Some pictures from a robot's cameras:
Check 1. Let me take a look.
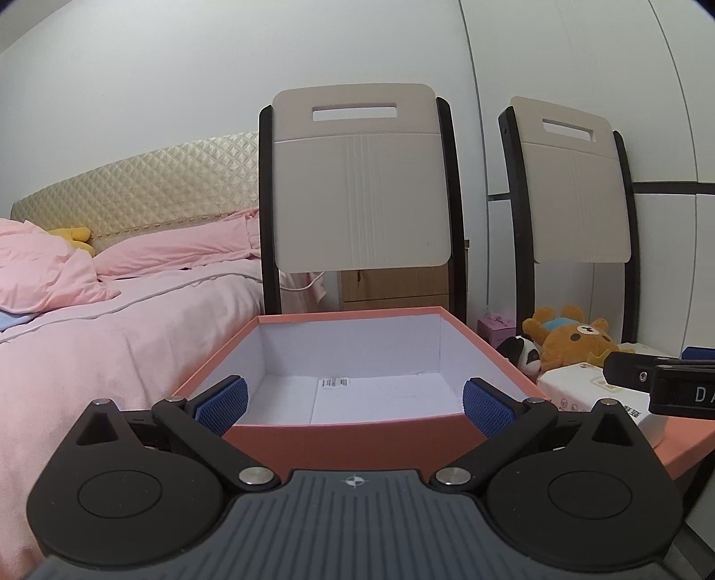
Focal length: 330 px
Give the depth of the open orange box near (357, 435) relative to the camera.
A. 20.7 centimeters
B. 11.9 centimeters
A.

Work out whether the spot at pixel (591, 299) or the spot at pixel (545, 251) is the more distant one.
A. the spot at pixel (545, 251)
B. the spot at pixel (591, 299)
B.

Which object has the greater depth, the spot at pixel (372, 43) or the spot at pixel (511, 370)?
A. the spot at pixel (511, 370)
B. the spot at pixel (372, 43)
B.

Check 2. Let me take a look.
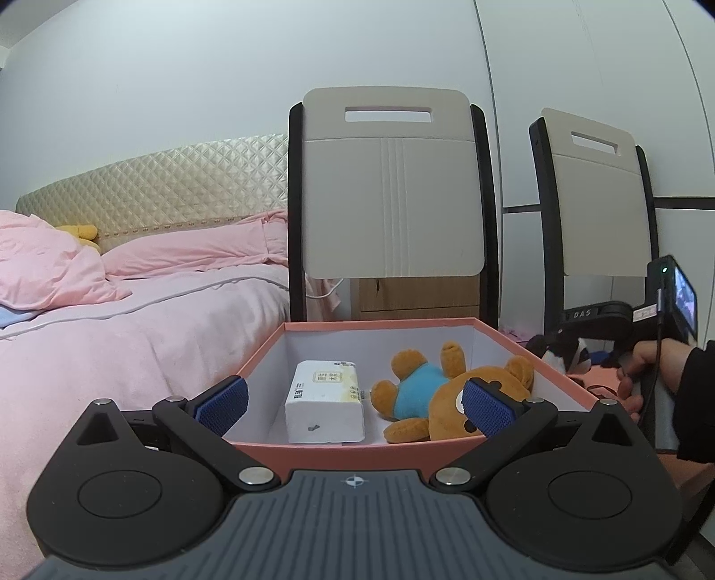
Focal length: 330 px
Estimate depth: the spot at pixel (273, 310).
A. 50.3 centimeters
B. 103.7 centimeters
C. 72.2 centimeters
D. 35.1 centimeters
A.

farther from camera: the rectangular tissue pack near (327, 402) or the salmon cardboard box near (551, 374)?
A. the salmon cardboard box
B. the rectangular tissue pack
B.

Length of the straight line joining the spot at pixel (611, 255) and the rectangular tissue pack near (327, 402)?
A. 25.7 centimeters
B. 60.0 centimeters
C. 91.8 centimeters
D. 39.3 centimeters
B.

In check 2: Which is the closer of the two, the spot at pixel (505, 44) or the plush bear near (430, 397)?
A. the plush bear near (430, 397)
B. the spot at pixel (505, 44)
A.

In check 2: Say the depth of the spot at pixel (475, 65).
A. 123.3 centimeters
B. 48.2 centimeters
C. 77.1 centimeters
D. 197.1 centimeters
A.

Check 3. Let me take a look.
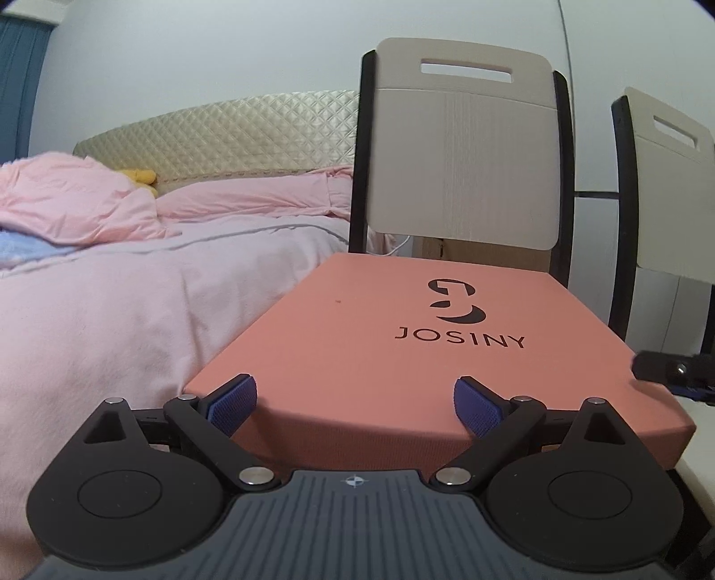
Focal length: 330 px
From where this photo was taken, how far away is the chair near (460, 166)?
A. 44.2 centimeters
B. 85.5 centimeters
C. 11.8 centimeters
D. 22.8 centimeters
A.

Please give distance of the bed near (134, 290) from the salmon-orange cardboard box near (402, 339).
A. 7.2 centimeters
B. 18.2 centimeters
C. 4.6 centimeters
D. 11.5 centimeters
B.

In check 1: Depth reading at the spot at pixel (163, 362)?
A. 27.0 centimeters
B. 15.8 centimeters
A.

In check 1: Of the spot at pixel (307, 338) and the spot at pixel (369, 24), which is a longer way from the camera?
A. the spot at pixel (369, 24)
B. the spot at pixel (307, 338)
A.

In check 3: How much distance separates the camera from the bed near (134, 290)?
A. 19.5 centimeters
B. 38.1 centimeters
A.

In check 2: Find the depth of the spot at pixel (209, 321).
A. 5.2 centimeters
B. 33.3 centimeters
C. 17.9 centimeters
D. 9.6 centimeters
B.

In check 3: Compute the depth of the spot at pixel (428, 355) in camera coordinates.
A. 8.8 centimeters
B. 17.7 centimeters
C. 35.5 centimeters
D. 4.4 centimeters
B.

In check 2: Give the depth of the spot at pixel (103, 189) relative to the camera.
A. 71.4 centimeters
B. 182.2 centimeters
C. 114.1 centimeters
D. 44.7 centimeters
C.

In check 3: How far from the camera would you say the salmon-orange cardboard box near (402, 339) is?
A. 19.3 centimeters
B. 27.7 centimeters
A.

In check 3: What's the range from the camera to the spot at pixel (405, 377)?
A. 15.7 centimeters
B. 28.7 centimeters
A.

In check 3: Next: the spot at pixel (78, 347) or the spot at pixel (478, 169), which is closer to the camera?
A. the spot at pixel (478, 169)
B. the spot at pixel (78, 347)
B.

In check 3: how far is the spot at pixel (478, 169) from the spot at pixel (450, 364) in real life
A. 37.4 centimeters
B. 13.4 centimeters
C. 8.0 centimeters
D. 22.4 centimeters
A.

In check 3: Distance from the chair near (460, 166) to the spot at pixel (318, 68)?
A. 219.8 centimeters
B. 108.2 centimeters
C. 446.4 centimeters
B.

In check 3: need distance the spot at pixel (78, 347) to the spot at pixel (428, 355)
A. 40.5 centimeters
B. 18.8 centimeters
B.

